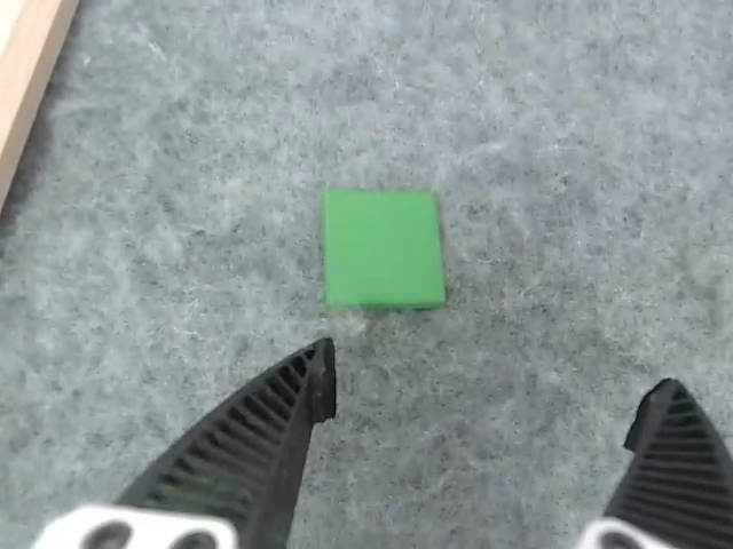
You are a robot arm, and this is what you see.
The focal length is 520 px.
The distance between the lens and the surface at <95, 252> is 15.2 centimeters.
The distance between the lens and the surface at <637, 348> is 17.3 centimeters.
The distance between the lens and the surface at <582, 320> is 17.2 centimeters.
The distance between the lens and the surface at <434, 315> is 16.4 centimeters.
The distance between the lens and the surface at <690, 382> is 17.3 centimeters.
The distance between the lens and the surface at <132, 276> is 15.2 centimeters.
The camera is separated from the surface at <692, 221> by 18.9 centimeters.
Between the surface at <692, 221> and the surface at <132, 276>, the distance is 19.1 centimeters.
